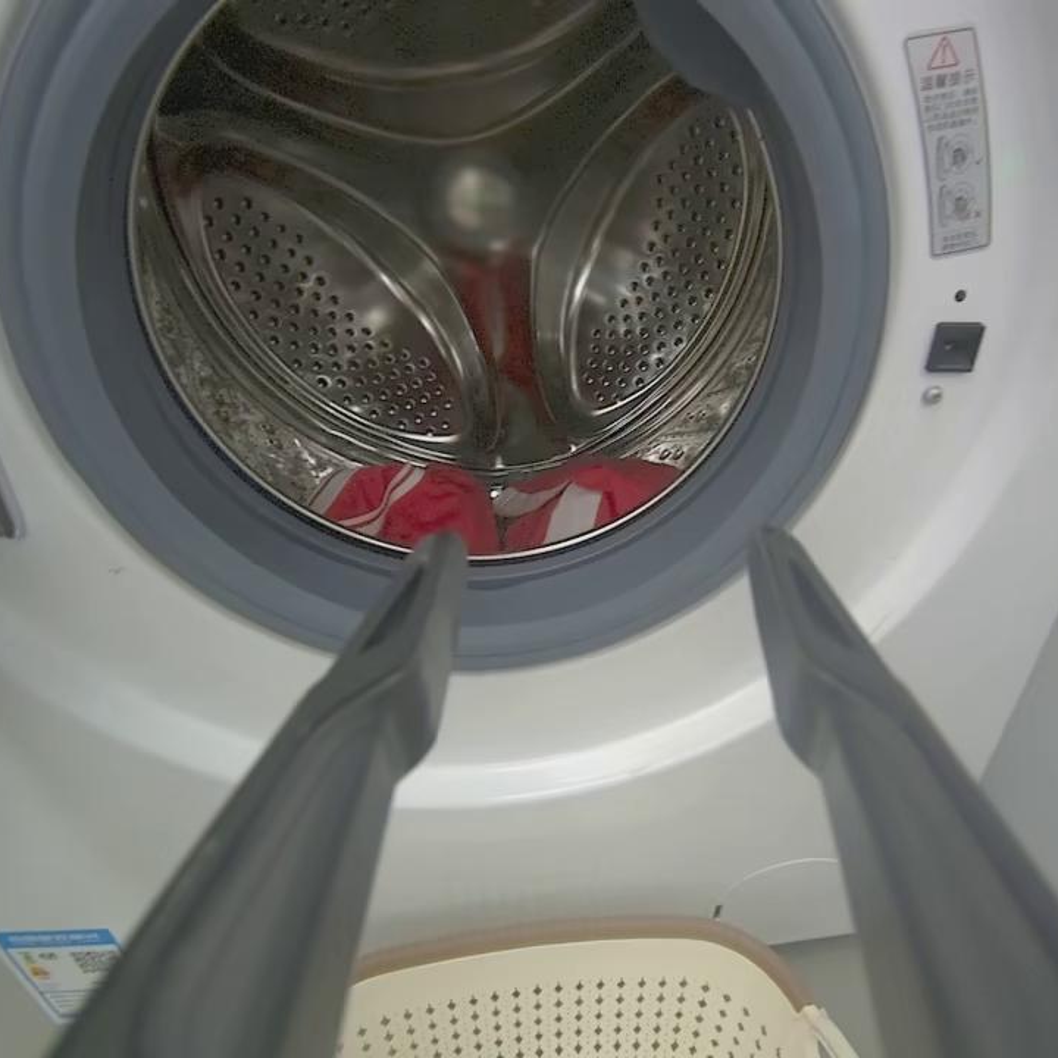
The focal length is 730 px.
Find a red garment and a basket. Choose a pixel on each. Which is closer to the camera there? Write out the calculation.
Red garment: pixel (394, 501), depth ≈ 54.9 cm
Basket: pixel (629, 986), depth ≈ 44.3 cm
Compare the depths: 44.3 < 54.9
Answer: basket
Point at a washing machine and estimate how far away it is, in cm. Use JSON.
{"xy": [231, 259], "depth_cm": 63.0}
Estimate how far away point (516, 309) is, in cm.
67.9
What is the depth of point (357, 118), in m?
0.569
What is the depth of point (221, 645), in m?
0.349
